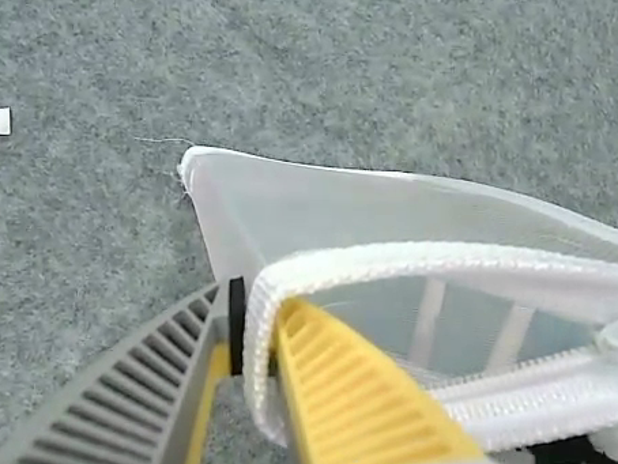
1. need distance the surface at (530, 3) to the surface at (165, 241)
Approximately 221mm
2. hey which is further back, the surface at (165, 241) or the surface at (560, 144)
The surface at (560, 144)
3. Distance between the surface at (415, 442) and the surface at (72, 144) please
Approximately 211mm
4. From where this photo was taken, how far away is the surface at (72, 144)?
Approximately 254mm
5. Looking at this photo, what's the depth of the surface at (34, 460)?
Approximately 79mm
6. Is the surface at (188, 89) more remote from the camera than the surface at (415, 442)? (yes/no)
Yes
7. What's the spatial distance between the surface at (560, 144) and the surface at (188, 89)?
Approximately 189mm
